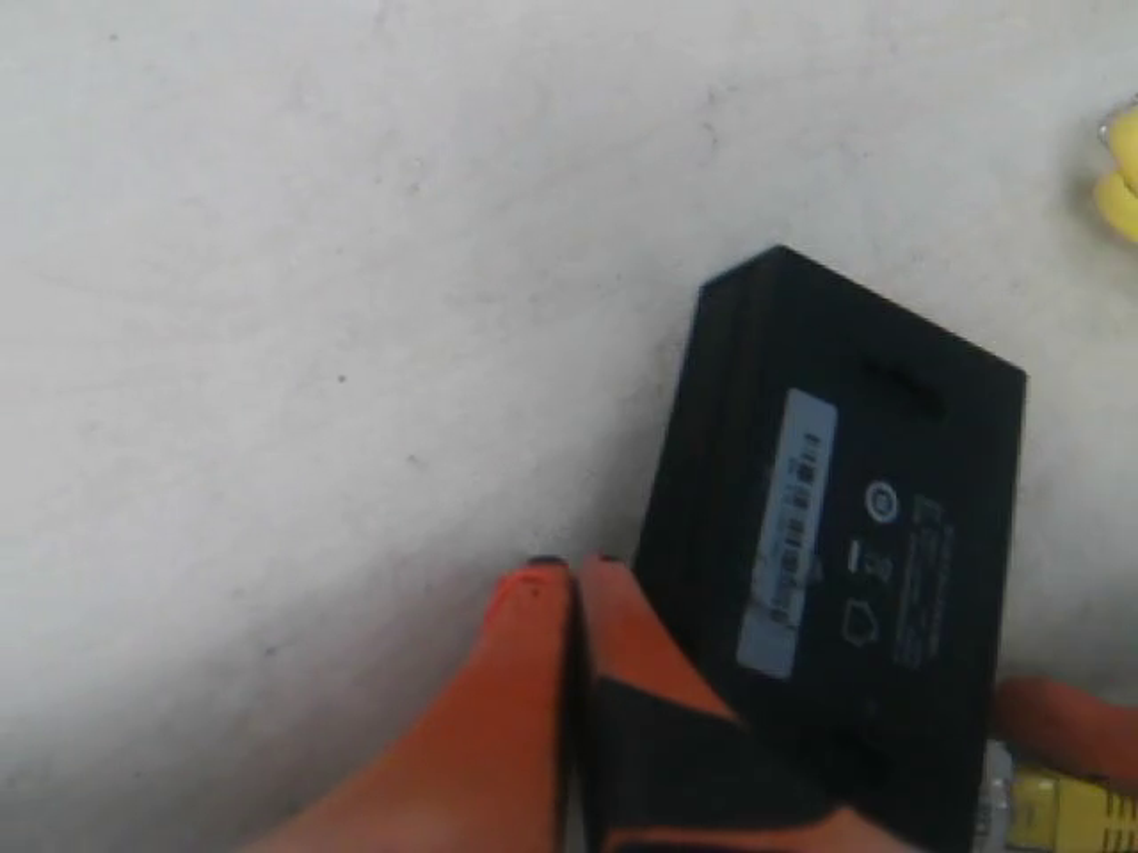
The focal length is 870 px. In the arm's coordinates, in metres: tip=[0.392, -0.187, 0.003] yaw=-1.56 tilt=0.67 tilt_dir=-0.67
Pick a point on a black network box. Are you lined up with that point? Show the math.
Black network box: at (827, 534)
Going straight down, the gripper lands at: (535, 610)
Error right in the picture ≈ 0.031 m
Error up in the picture ≈ 0.012 m
Picture right, in the arm's axes = (cos(yaw), sin(yaw)) = (cos(-1.56), sin(-1.56)) = (0.011, -1.000)
Picture up, in the arm's axes = (-sin(yaw), cos(yaw)) = (1.000, 0.011)
Move = error right × picture right + error up × picture up = 0.031 × (0.011, -1.000) + 0.012 × (1.000, 0.011) = (0.012, -0.031) m
Target = tip + move = (0.392, -0.187) + (0.012, -0.031) = (0.404, -0.218) m
Length of the move = √(0.012² + (-0.031)²) = 0.033 m
Lined up (within 0.02 m)? 0.033 ≥ 0.02, so no
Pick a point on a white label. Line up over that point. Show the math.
White label: at (772, 621)
Going straight down, the gripper lands at: (535, 610)
Error right in the picture ≈ 0.021 m
Error up in the picture ≈ 0.001 m
Picture right, in the arm's axes = (cos(yaw), sin(yaw)) = (cos(-1.56), sin(-1.56)) = (0.011, -1.000)
Picture up, in the arm's axes = (-sin(yaw), cos(yaw)) = (1.000, 0.011)
Move = error right × picture right + error up × picture up = 0.021 × (0.011, -1.000) + 0.001 × (1.000, 0.011) = (0.001, -0.021) m
Target = tip + move = (0.392, -0.187) + (0.001, -0.021) = (0.393, -0.208) m
Length of the move = √(0.001² + (-0.021)²) = 0.021 m
Lined up to begin with (within 0.02 m)? 0.021 ≥ 0.02, so no
